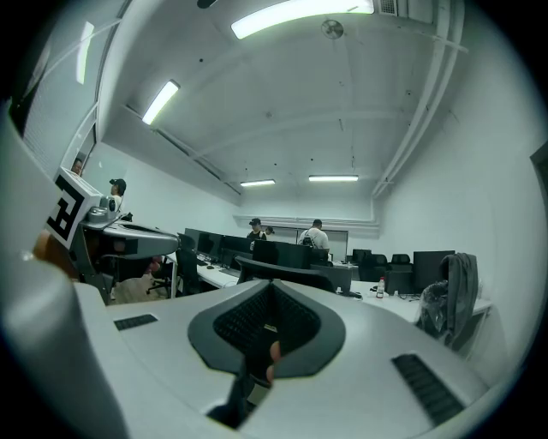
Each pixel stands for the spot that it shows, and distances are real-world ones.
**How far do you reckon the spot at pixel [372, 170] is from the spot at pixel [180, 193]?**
~5.7m.

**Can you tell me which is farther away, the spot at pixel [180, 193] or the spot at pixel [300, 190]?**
The spot at pixel [300, 190].

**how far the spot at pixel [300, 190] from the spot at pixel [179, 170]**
~4.2m.

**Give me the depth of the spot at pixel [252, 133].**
~2.6m.

